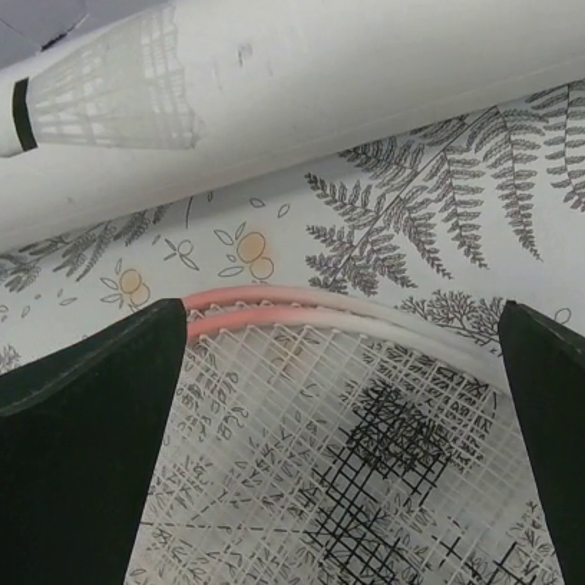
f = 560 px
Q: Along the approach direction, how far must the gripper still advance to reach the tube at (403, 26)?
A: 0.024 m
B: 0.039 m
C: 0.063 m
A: C
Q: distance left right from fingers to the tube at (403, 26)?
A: Right by 0.016 m
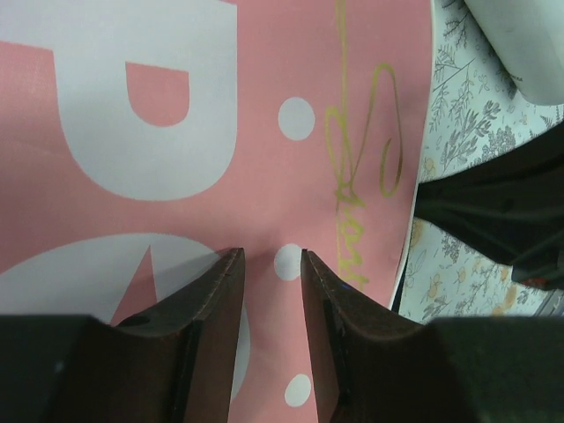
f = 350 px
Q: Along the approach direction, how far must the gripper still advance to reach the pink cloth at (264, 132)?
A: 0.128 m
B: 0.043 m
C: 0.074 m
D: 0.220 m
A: B
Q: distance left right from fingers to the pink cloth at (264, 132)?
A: Left by 0.003 m
